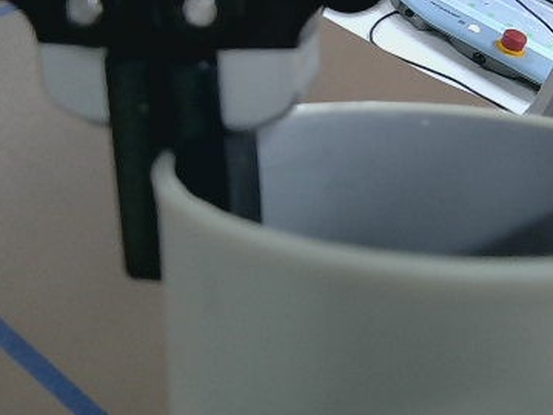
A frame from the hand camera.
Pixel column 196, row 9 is 0.27 metres above the table.
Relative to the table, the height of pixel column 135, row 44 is 0.26 metres.
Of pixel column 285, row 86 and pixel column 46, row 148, pixel column 285, row 86 is higher.
